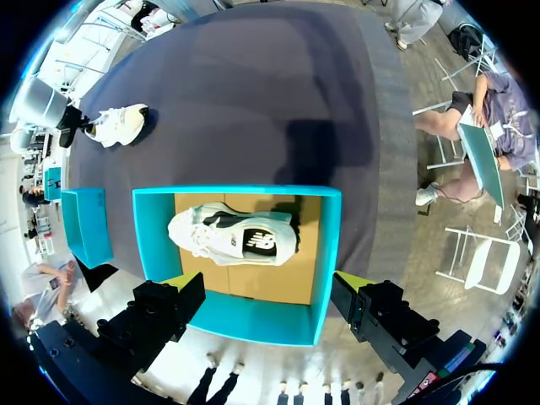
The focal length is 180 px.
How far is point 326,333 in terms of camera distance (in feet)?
4.126

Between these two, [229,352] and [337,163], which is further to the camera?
[229,352]

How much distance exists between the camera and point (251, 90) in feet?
1.146

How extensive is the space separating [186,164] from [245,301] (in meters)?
0.372

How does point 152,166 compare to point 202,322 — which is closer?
point 202,322

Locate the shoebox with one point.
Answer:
(326, 254)

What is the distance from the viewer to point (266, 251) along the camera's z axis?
332 mm

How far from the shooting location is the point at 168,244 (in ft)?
1.282

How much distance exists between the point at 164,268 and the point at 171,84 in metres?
0.512

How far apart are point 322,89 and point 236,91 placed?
0.199 metres

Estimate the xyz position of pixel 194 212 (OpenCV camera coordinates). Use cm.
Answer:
(-15.0, 1.1, 33.9)

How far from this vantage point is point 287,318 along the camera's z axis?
13.78 inches

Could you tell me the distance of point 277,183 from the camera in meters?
0.370

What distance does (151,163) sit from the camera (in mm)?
418

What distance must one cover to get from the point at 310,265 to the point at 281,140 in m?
0.280

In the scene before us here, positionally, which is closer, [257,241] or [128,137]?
[257,241]

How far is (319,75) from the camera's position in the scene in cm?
31.9

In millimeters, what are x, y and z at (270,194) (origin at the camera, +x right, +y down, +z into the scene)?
(3, -25, 371)
